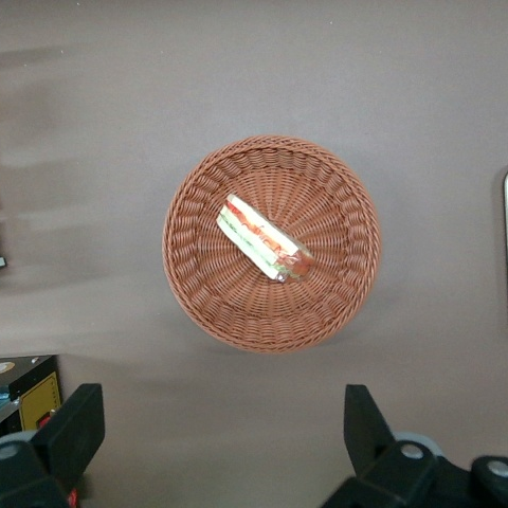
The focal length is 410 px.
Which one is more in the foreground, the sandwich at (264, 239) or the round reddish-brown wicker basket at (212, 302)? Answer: Should be the sandwich.
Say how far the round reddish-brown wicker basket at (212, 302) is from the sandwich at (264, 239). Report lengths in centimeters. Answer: It's about 14.6 cm.
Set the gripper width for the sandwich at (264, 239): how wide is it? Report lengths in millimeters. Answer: About 50 mm, judging by the image.
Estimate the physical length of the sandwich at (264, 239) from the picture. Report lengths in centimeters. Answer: I'd guess 14.4 cm.
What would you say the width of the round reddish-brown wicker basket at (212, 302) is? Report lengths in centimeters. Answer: My estimate is 29.3 cm.
